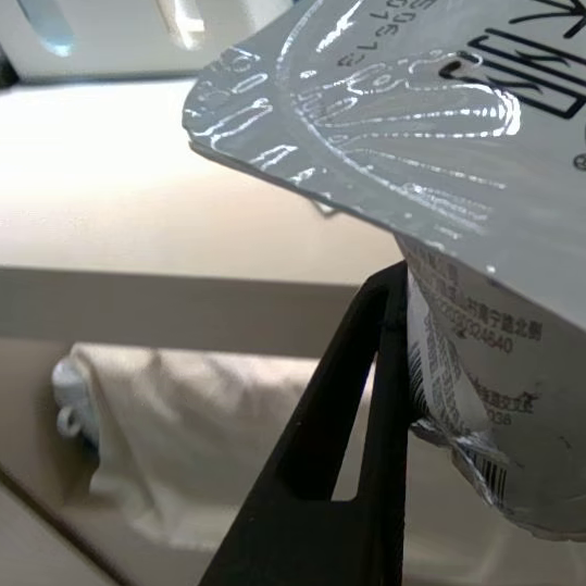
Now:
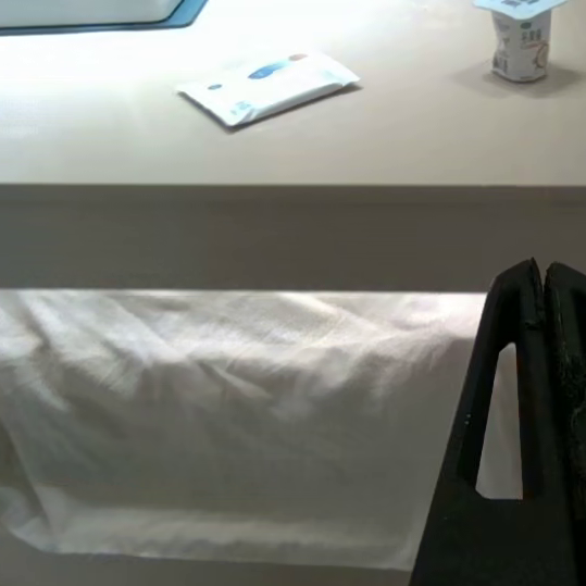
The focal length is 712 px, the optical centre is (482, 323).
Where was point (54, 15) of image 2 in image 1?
[166, 64]
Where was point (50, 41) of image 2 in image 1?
[161, 92]
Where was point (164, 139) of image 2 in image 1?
[266, 223]
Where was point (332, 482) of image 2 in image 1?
[414, 501]
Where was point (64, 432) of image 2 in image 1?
[174, 438]
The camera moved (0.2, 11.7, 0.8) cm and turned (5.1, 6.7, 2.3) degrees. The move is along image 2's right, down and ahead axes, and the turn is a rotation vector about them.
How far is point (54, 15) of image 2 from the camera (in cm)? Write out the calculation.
Match in image 1: (166, 64)
Lens distortion: small
Without the rotation = (166, 64) rotated by (-5.1, -6.7, -2.3) degrees = (62, 135)
Parallax in y = 135 - 15 = 120 px
Pixels from centre = 135 - 323 = -188 px
Depth = (focal length × move down - pixels from centre × move ahead) / parallax = (712 × 11.7 - (-188) × 0.8) / 120 = (8330.4 - (-150.4)) / 120 = 8480.8 / 120 = 70.7 cm
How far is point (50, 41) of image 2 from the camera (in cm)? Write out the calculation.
Match in image 1: (161, 92)
Lens distortion: small
Without the rotation = (161, 92) rotated by (-5.1, -6.7, -2.3) degrees = (56, 163)
Parallax in y = 163 - 41 = 122 px
Pixels from centre = 163 - 323 = -160 px
Depth = (focal length × move down - pixels from centre × move ahead) / parallax = (712 × 11.7 - (-160) × 0.8) / 122 = (8330.4 - (-128)) / 122 = 8458.4 / 122 = 69.3 cm
